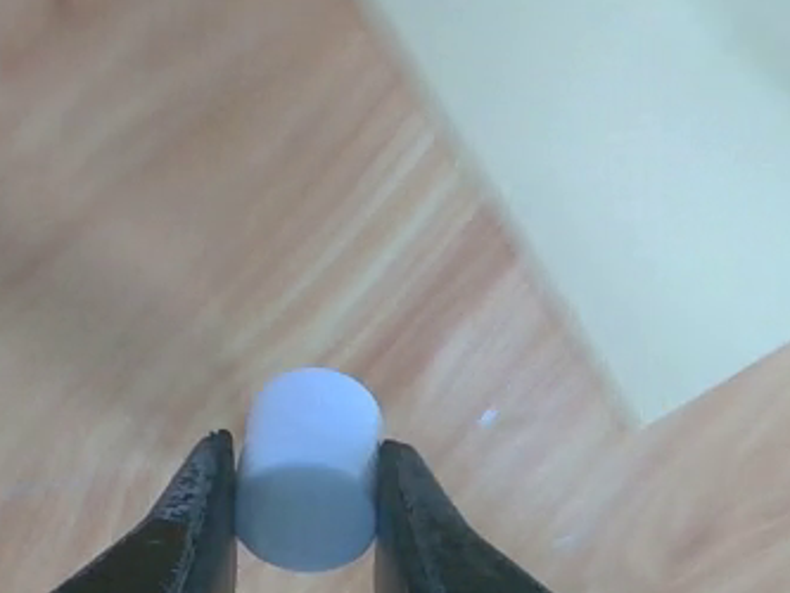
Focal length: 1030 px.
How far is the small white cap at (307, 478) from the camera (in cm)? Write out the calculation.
Physical size ≈ 2.8 cm
Endpoints: (301, 571), (316, 369)
Size in the image = sqrt((316 - 301)^2 + (571 - 369)^2) = 203 px
Depth = focal length * physical size / size in the image = 1030 * 2.8 / 203 = 14.2 cm
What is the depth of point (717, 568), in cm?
26.7
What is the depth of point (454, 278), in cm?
24.4
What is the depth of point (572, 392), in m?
0.252
